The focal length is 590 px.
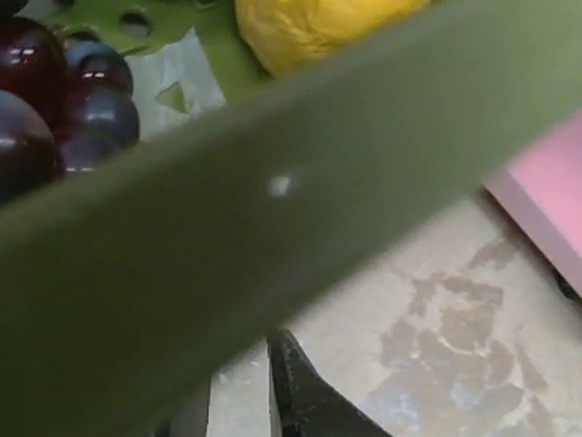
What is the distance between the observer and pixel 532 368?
0.253 meters

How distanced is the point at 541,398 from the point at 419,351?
67mm

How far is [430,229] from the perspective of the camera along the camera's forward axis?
24.5 cm

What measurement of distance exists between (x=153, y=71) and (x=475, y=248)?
0.491 feet

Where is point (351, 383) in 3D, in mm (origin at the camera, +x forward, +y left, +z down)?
(212, -22, 60)

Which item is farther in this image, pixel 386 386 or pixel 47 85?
pixel 386 386

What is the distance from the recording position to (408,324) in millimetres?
229

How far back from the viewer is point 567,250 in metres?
0.241

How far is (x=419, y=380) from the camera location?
22.6cm

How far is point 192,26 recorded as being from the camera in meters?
0.205

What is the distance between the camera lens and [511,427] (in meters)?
0.241

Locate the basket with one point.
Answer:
[233, 268]

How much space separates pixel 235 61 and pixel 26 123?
3.83 inches

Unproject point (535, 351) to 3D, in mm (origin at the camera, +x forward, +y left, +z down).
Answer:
(256, -106, 58)

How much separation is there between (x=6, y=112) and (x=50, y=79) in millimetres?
27

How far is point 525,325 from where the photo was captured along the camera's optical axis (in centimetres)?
25.7
